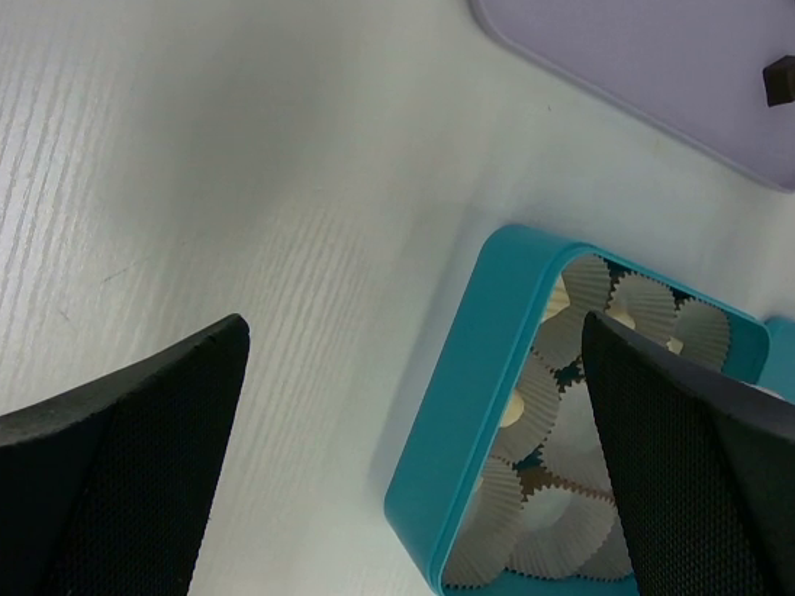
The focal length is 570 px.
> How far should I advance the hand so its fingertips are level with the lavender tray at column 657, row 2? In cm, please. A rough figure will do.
Depth-wise, along the approach, the lavender tray at column 657, row 2 lies in front of the fingers by 23 centimeters.
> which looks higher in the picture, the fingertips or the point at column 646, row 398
The fingertips are higher in the picture.
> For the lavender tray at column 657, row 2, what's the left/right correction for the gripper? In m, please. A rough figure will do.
Measured left/right from the fingertips, the lavender tray at column 657, row 2 sits 0.14 meters to the right.
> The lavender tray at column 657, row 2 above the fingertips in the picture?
Yes.
